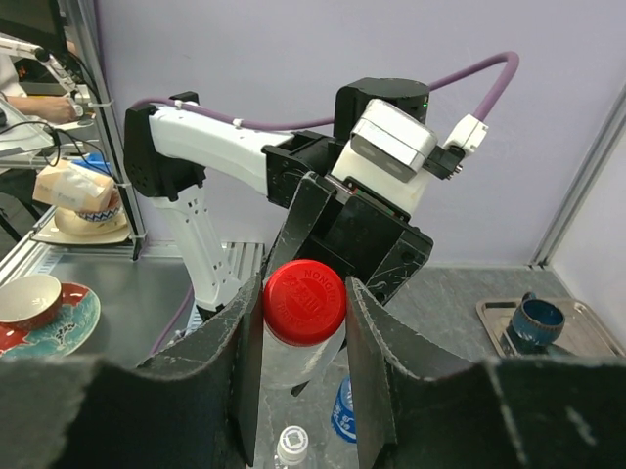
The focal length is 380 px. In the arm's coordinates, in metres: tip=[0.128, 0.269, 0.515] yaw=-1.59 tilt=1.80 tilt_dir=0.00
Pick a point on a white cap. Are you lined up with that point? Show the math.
White cap: at (291, 447)
Where the gripper would land, going straight down: (306, 288)
Offset right in the picture: about 0.004 m
Offset up in the picture: about 0.072 m, after correcting for the viewing angle (in raw pixels, the point is below the landing spot)
Picture right, in the arm's axes = (cos(yaw), sin(yaw)) = (cos(-1.59), sin(-1.59)) = (-0.019, -1.000)
Picture up, in the arm's axes = (-sin(yaw), cos(yaw)) = (1.000, -0.019)
Move = offset right * picture right + offset up * picture up = 0.004 * (-0.019, -1.000) + 0.072 * (1.000, -0.019) = (0.072, -0.005) m
Target = tip + move = (0.128, 0.269) + (0.072, -0.005) = (0.200, 0.264) m
Distance to move = sqrt(0.072^2 + (-0.005)^2) = 0.072 m
Lined up (within 0.02 m)? 0.072 >= 0.02, so no
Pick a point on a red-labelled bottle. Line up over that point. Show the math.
Red-labelled bottle: at (305, 292)
Where the gripper would land, going straight down: (306, 288)
Offset right in the picture: about -0.001 m
Offset up in the picture: about -0.010 m
Picture right, in the arm's axes = (cos(yaw), sin(yaw)) = (cos(-1.59), sin(-1.59)) = (-0.019, -1.000)
Picture up, in the arm's axes = (-sin(yaw), cos(yaw)) = (1.000, -0.019)
Move = offset right * picture right + offset up * picture up = -0.001 * (-0.019, -1.000) + (-0.010) * (1.000, -0.019) = (-0.010, 0.001) m
Target = tip + move = (0.128, 0.269) + (-0.010, 0.001) = (0.118, 0.270) m
Distance to move = sqrt((-0.010)^2 + 0.001^2) = 0.010 m
Lined up before moving (within 0.02 m)? 0.010 < 0.02, so yes
